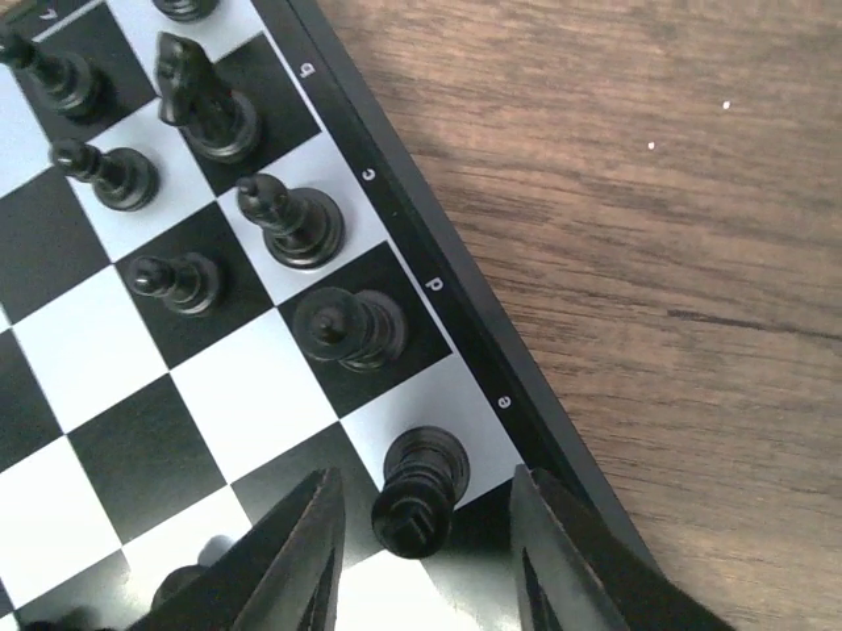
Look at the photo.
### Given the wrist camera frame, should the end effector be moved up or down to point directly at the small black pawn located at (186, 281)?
Up.

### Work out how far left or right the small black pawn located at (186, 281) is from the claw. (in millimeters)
55mm to the left.

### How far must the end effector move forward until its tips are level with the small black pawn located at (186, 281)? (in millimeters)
36mm.

